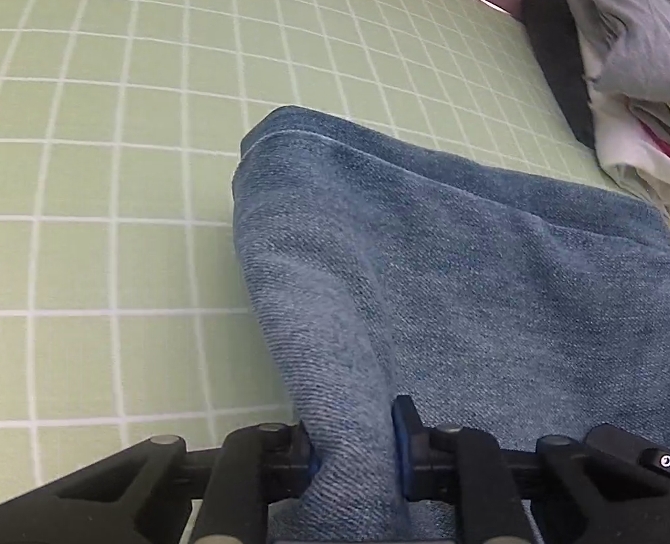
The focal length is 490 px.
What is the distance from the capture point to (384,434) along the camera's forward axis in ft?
0.383

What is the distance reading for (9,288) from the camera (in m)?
0.183

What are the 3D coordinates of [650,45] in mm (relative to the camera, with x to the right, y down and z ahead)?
(325, -243, 396)

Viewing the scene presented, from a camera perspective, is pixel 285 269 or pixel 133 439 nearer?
pixel 285 269

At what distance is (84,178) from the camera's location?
0.223 meters

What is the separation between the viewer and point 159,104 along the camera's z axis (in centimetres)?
26.5

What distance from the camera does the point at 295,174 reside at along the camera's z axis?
0.165 meters

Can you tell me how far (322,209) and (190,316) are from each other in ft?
0.308

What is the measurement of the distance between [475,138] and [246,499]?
1.272 feet

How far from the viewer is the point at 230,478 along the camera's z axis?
8.0cm

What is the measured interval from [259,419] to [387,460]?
113mm

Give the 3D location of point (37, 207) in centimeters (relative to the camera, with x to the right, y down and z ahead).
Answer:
(-14.4, -3.2, 20.5)

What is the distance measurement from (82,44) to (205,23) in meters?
0.094

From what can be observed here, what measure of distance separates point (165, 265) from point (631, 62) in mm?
478

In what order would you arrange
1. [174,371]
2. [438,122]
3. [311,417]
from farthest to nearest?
[438,122] → [174,371] → [311,417]

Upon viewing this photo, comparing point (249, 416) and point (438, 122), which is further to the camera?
point (438, 122)

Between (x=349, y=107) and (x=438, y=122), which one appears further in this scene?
(x=438, y=122)

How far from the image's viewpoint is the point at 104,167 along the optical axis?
0.231 m

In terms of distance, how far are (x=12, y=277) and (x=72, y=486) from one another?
0.152m

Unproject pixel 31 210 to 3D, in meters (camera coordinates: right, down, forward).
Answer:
(-0.146, -0.031, 0.202)

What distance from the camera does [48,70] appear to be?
239 mm

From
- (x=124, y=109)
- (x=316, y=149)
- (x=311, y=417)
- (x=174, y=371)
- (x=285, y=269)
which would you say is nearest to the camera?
(x=311, y=417)

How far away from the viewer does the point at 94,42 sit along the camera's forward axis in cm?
26.2
